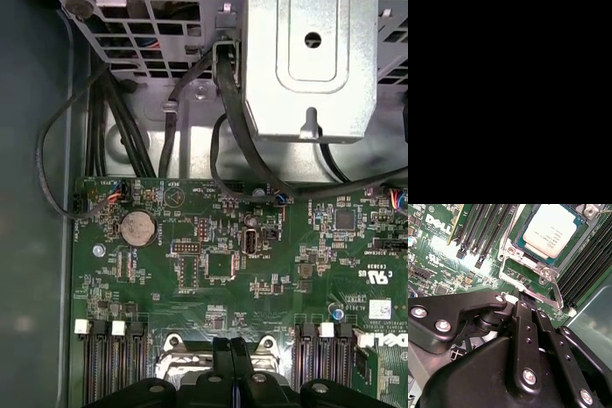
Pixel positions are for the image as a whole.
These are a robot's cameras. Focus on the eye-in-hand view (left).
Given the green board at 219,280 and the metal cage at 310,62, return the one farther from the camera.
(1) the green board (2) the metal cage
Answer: (1) the green board
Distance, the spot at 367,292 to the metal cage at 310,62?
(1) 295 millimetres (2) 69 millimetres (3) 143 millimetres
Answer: (3) 143 millimetres
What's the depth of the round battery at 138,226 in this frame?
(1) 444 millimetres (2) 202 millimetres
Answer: (2) 202 millimetres
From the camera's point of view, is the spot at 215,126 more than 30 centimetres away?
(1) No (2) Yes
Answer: (1) No
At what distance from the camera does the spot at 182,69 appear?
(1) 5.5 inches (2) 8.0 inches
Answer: (2) 8.0 inches
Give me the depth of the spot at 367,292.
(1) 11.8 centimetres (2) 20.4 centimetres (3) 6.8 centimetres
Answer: (2) 20.4 centimetres
